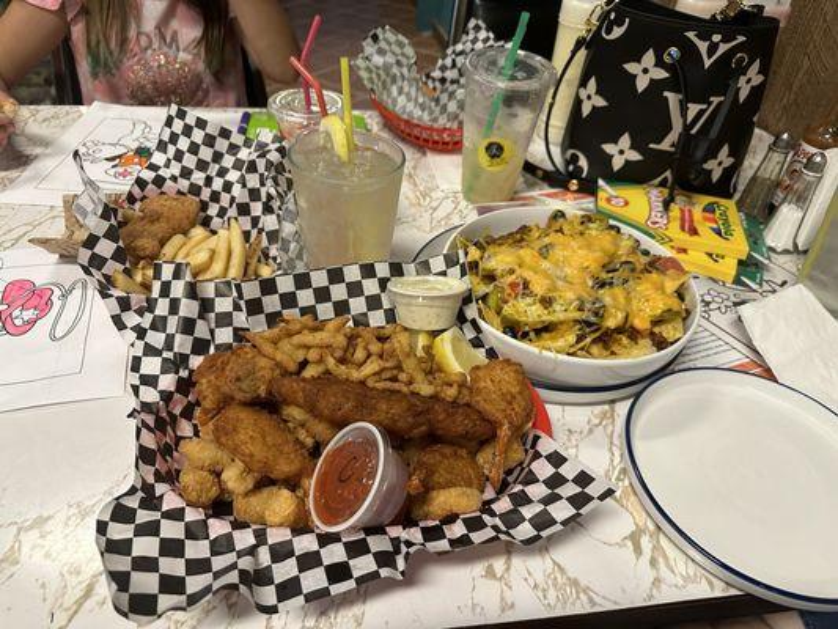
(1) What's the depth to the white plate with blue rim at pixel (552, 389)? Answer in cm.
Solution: 60.3 centimetres
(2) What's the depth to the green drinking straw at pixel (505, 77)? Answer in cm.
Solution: 77.7 centimetres
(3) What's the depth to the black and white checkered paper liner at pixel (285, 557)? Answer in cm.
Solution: 48.1 centimetres
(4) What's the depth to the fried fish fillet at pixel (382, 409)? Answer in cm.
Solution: 53.0 centimetres
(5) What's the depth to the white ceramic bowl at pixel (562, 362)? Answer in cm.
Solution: 57.9 centimetres
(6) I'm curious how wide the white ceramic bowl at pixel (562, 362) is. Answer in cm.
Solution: 17.7 centimetres
